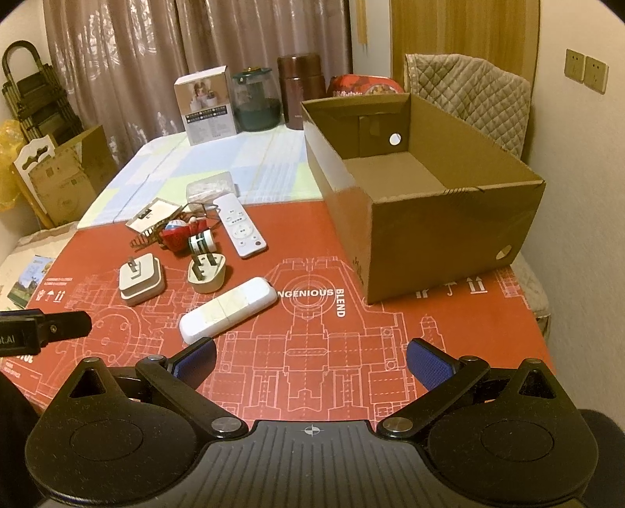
depth reading for point (379, 148)	53 cm
lens-to-point (359, 207) distance	25 cm
point (443, 222) camera depth	24 cm
estimated 3D distance, point (271, 102) to point (359, 207)	57 cm
proximity winner point (271, 102) vs point (386, 271)	point (386, 271)
